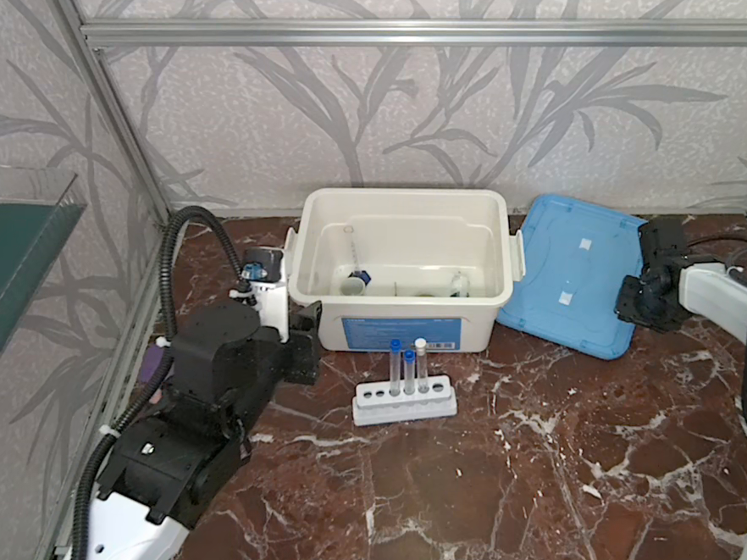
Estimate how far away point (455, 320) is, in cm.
95.1
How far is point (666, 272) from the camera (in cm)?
81.1
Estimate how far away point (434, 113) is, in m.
1.124
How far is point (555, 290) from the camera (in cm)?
112.4
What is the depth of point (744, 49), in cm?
103.0
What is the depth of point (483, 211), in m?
1.047
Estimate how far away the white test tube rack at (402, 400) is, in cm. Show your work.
Physical size ≈ 15.9 cm
Endpoints: (350, 404), (455, 397)
Size in pixels = √((455 - 350)² + (404 - 397)²) = 105 px
Focal length ≈ 620 px
Depth = focal length · physical size / size in pixels = 620 · 15.9 / 105 = 93.9 cm
